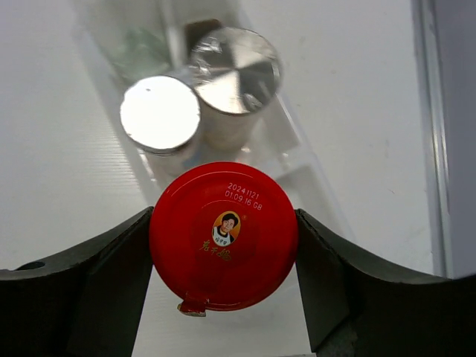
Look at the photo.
Moving the silver-lidded shaker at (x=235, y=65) toward the white divided tray at (x=270, y=327): up or down, as seen in the picture?
[A] down [B] up
[A]
Suppose the silver-lidded shaker doesn't move. Would the white divided tray at (x=270, y=327) have to travel farther from the camera or closer to the camera to reach it?
[A] farther [B] closer
[B]
With the gripper camera view in mind, would the red-lidded jar be wider than 0.1 m?
[A] Yes [B] No
[B]
For reaching the red-lidded jar, does the white divided tray at (x=270, y=327) go up or down in the picture?
[A] up [B] down
[A]
